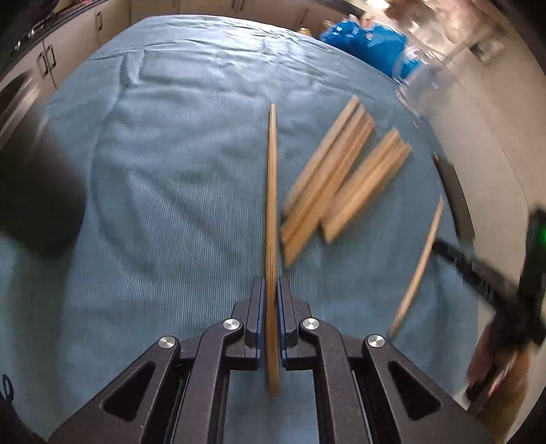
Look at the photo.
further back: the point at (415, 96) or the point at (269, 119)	point at (415, 96)
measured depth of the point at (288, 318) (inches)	3.3
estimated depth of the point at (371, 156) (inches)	8.2
